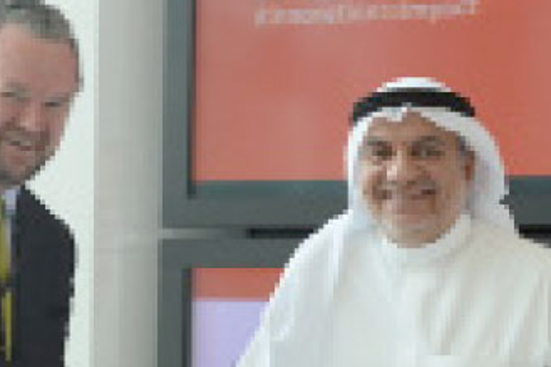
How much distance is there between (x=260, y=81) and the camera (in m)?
4.19

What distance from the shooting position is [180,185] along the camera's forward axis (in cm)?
421

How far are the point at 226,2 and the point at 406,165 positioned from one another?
152 cm

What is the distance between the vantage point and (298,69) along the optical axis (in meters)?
4.17

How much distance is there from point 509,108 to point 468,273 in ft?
3.89

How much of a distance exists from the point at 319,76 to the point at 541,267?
4.64 feet

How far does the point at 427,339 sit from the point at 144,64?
1706 mm

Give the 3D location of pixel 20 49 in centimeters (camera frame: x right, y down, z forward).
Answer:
(-44, -23, 268)

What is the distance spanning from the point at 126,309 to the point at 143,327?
0.30 ft

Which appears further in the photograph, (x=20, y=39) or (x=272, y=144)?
(x=272, y=144)

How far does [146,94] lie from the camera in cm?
429

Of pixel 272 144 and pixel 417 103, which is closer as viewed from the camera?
pixel 417 103

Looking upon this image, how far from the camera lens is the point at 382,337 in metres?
2.87

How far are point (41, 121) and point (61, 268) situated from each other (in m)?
0.30

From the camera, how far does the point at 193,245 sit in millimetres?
4175

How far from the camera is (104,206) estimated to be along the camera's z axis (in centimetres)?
412

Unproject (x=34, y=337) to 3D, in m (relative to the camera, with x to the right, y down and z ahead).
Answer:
(-0.43, 0.28, 2.75)

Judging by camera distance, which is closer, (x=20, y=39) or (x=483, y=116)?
(x=20, y=39)

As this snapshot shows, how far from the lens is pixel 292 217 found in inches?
162

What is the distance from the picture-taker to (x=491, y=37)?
401 cm

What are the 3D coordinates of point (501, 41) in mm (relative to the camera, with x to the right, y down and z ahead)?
(581, -365, 4005)
